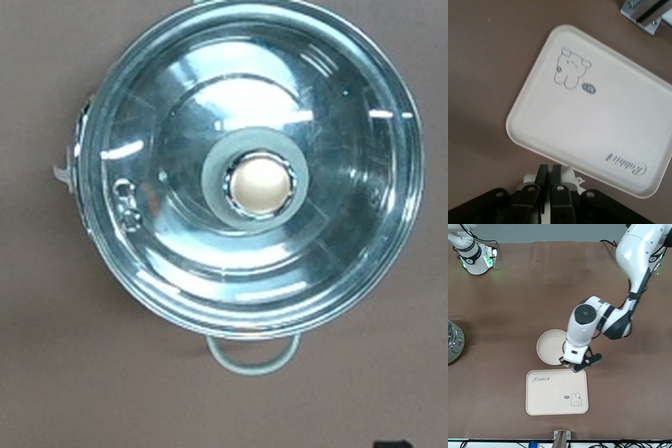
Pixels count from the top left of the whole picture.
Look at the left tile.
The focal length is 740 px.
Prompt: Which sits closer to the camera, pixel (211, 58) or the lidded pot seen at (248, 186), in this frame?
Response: lidded pot seen at (248, 186)

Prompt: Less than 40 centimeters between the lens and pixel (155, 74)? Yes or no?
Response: no

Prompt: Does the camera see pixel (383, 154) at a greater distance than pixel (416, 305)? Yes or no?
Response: no

